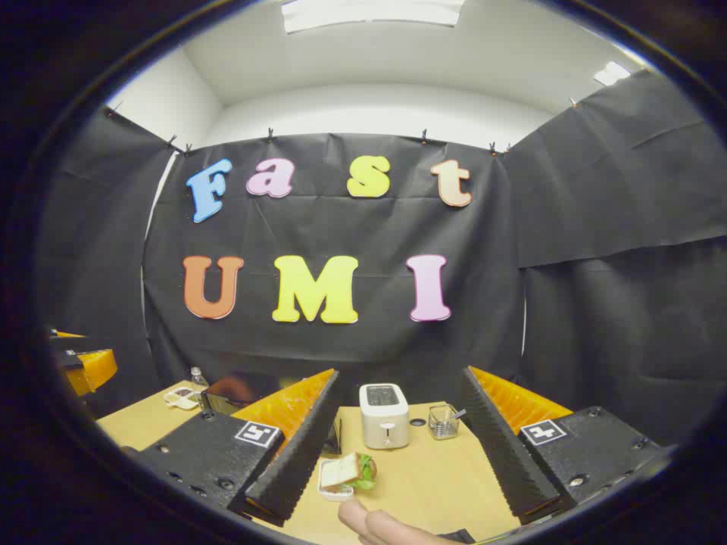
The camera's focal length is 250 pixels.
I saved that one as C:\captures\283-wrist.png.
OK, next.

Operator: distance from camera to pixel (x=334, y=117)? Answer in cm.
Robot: 115.5cm.
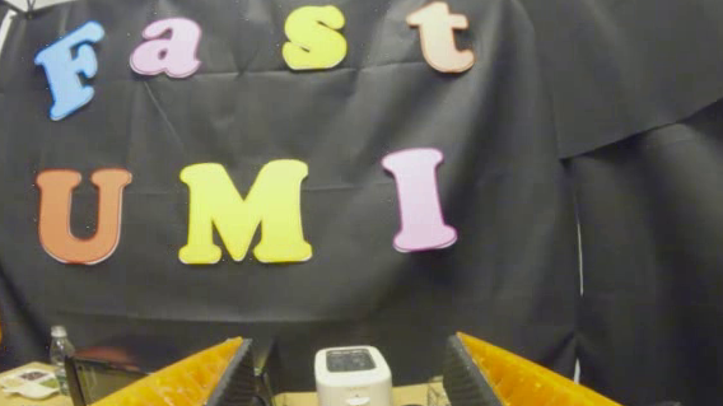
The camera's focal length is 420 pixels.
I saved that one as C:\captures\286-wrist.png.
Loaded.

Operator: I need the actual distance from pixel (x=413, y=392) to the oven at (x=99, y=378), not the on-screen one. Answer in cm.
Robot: 68.6cm.
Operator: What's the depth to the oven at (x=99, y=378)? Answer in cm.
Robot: 50.7cm.
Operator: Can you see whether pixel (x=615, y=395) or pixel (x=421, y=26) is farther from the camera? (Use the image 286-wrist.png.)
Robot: Pixel (x=421, y=26).
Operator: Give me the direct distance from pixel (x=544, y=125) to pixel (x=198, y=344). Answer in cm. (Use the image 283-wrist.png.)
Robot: 190.2cm.
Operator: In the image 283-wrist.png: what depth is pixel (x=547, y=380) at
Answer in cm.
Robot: 67.5cm.
